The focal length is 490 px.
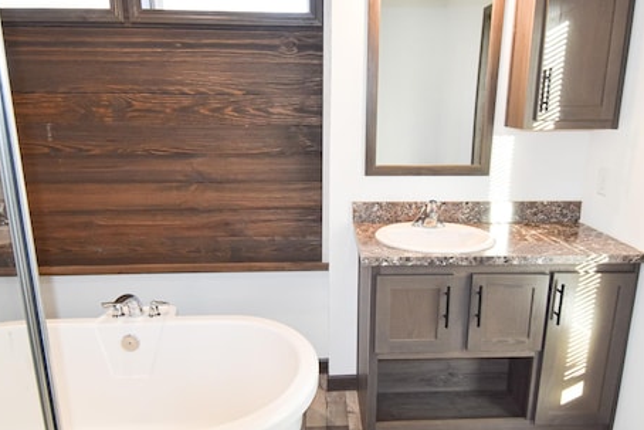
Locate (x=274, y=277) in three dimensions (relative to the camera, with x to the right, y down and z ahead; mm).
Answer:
(-250, 334, 2640)

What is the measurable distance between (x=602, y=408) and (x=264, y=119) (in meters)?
2.04

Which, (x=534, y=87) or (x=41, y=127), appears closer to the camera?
(x=534, y=87)

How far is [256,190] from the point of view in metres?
2.55

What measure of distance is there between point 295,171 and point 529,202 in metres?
1.19

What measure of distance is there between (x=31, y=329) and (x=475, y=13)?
2.07 metres

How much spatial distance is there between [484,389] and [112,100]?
2337 millimetres

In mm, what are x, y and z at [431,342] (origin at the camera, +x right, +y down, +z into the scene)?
(458, 529, 2015)

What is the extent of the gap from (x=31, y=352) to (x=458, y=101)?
75.3 inches

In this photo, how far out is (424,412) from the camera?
2.27 metres

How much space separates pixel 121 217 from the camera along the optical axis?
101 inches

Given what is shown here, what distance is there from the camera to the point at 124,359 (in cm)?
229

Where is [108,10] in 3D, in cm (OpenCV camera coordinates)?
(-98, -94, 230)

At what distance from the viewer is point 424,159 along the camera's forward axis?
233 cm

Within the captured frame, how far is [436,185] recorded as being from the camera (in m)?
2.37

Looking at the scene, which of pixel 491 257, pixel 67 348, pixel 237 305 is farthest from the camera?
pixel 237 305

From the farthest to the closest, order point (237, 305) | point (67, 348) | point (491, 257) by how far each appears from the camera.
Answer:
point (237, 305) → point (67, 348) → point (491, 257)

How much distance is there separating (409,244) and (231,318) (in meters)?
0.88

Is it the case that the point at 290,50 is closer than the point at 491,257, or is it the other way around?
the point at 491,257

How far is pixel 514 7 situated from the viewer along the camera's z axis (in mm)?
2143

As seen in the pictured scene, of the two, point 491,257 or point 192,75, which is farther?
point 192,75

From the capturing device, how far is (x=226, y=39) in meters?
2.36

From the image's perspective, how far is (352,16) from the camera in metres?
2.16
